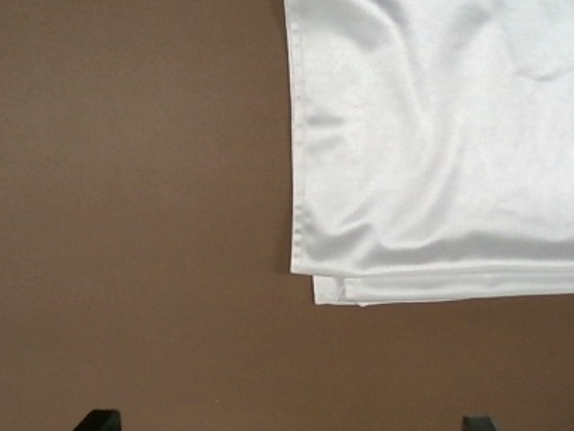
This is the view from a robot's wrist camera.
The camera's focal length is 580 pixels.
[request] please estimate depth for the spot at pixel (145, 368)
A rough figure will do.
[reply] 62 centimeters, roughly.
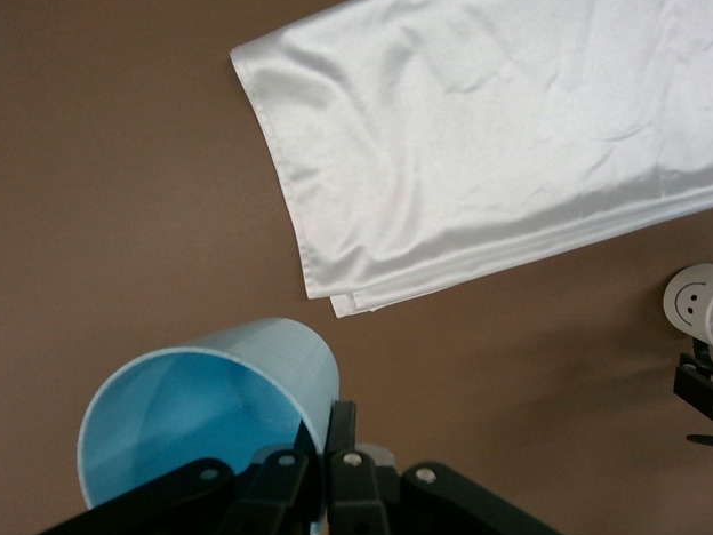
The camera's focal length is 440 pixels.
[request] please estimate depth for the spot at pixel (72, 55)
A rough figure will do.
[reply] 55 centimeters, roughly.
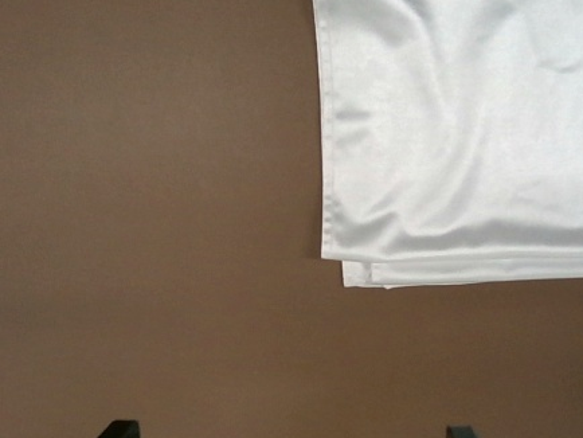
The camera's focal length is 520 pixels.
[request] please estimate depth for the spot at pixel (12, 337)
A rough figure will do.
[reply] 64 centimeters, roughly.
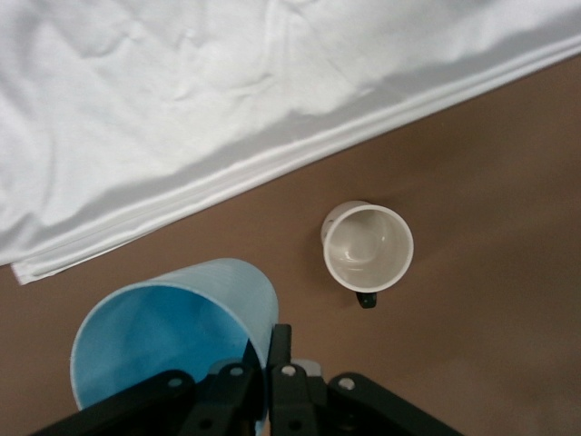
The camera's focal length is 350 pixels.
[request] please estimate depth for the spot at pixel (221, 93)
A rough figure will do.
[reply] 42 centimeters, roughly.
